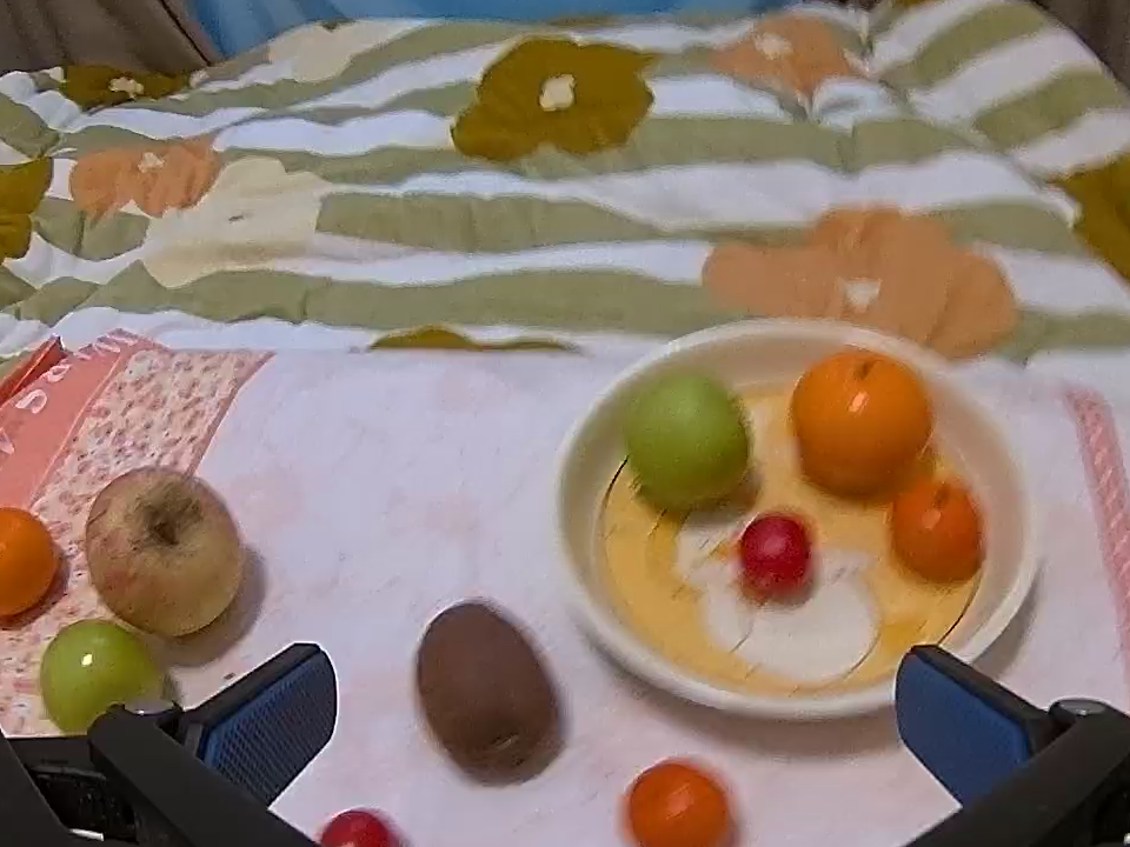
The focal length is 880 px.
> Pushed sideways the short way to the frame's border, which border does the small red tomato located at column 775, row 546 hit, left or right?
right
> Filling the blank in 'the brown kiwi located at column 487, row 700 is to the ___ of the small red tomato located at column 775, row 546', which word makes it true, left or right?
left
> Would a gripper nudging the cream oval bowl located at column 749, row 355 straight to the image's vertical midline push it right or left?
left
